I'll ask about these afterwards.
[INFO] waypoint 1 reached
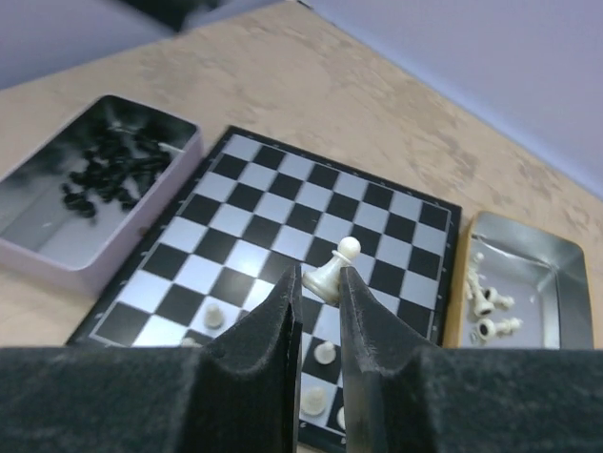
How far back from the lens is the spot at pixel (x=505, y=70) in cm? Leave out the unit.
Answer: 54.3
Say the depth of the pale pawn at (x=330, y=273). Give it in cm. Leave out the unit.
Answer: 14.0
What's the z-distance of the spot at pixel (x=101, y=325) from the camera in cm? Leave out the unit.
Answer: 32.6
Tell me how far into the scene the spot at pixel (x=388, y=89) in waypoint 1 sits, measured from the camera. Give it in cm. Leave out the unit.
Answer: 59.4
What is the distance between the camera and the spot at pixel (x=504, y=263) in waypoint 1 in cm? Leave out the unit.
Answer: 42.6
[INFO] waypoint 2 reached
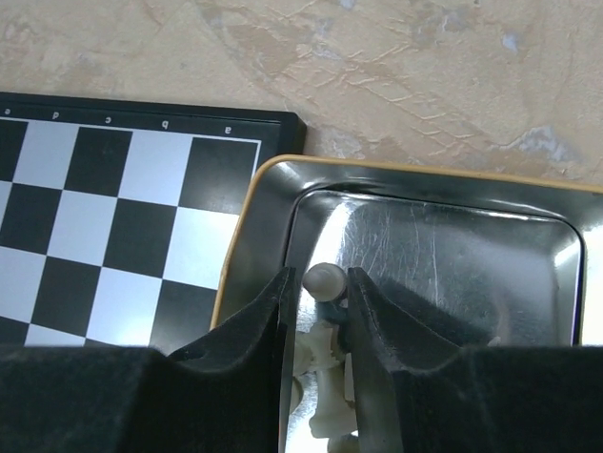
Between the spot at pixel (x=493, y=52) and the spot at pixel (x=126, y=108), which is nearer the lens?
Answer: spot at pixel (x=493, y=52)
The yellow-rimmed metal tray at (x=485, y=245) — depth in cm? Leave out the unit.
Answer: 15.5
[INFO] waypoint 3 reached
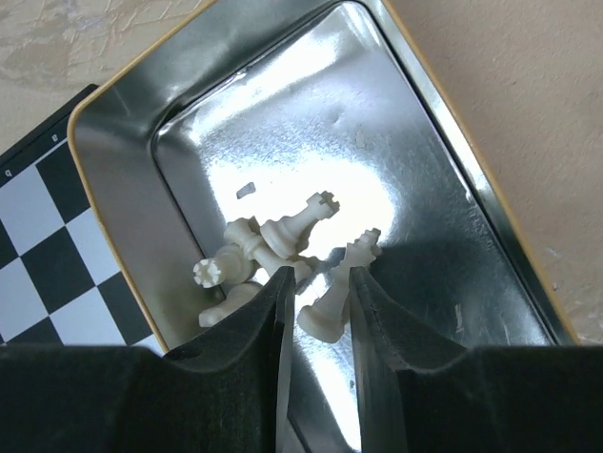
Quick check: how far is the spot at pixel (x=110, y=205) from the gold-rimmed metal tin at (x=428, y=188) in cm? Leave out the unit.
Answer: 11.9
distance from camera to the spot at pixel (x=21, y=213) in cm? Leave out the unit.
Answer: 20.1
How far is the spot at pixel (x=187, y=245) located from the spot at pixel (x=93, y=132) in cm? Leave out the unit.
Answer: 5.7
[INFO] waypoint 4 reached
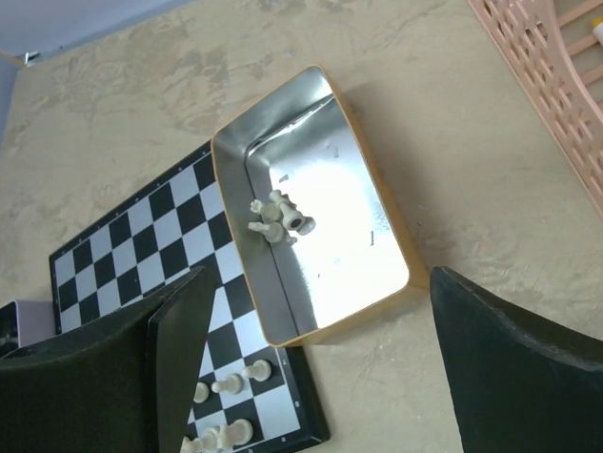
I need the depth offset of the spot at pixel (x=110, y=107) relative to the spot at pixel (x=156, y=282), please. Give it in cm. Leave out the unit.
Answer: 13.2
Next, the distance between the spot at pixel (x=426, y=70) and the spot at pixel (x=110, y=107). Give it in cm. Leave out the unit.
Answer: 39.9
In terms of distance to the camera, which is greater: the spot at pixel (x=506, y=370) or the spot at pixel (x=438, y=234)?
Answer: spot at pixel (x=438, y=234)
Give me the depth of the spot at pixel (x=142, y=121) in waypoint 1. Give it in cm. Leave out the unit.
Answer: 45.6
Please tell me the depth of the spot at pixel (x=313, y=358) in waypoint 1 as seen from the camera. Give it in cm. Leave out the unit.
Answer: 32.9
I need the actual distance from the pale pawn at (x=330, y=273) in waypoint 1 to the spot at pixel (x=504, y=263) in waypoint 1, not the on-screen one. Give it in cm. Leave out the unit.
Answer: 35.2
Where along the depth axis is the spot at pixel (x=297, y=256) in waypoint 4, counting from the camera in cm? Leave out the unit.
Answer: 34.4
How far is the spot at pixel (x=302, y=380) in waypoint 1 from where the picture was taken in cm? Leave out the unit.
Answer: 31.7
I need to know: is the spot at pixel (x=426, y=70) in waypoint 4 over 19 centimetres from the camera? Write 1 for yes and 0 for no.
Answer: 1
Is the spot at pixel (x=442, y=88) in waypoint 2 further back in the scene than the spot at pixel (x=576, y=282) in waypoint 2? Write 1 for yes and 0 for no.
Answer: 1
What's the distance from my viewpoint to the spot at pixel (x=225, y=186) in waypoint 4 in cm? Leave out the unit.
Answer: 34.7
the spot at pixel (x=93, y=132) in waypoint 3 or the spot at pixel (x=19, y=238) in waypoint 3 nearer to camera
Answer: spot at pixel (x=93, y=132) in waypoint 3
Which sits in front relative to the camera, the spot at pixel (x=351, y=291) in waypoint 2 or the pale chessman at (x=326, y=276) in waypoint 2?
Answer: spot at pixel (x=351, y=291) in waypoint 2
